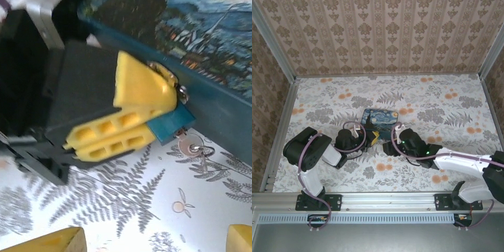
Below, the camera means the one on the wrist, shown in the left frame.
You point straight at the small blue padlock located at [173, 125] after moving 1.1 cm to the right and 1.4 cm up.
The key located at [190, 147] lies roughly 12.1 cm from the fingertips.
The remaining forward travel before the fingers are even with the small blue padlock located at [173, 125] is 6.7 cm.
